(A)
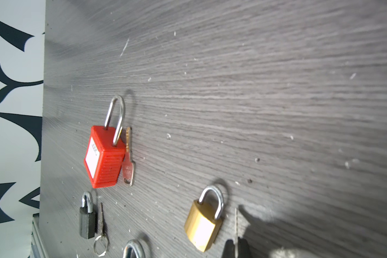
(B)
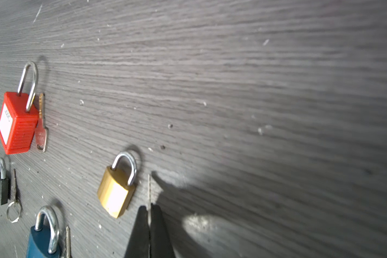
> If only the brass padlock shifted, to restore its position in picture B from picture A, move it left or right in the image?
left
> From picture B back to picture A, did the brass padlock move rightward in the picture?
yes
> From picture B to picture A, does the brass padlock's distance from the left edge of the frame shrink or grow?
grow
